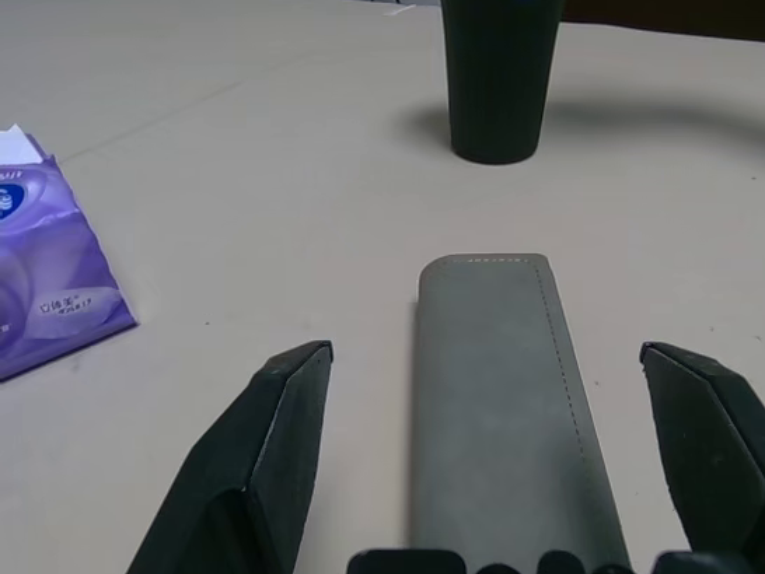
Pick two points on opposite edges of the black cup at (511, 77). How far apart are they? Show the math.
Physical size ≈ 6.0 cm
Opposite edges: (449, 77), (548, 77)
Size in pixels = 548 - 449 = 99 px
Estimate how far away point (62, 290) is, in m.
0.212
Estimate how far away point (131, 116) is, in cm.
42.3
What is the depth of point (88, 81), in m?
0.483
